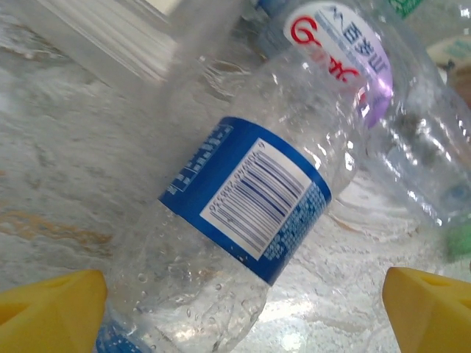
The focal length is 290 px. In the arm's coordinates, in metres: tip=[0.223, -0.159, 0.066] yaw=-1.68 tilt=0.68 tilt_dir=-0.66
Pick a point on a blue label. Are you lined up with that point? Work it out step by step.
Blue label: pixel (247, 190)
Spot straight below the gripper: (242, 284)
Offset right in the picture ≈ 0.001 m
Offset up in the picture ≈ 0.030 m
Picture right, in the arm's axes = (cos(yaw), sin(yaw)) = (cos(-1.68), sin(-1.68)) = (-0.109, -0.994)
Picture up, in the arm's axes = (-sin(yaw), cos(yaw)) = (0.994, -0.109)
Move = offset right × picture right + offset up × picture up = 0.001 × (-0.109, -0.994) + 0.030 × (0.994, -0.109) = (0.030, -0.004) m
New position = tip + move = (0.223, -0.159) + (0.030, -0.004) = (0.253, -0.163) m
Distance to move = √(0.030² + (-0.004)²) = 0.030 m
Lined up (within 0.02 m)? 0.030 ≥ 0.02, so no
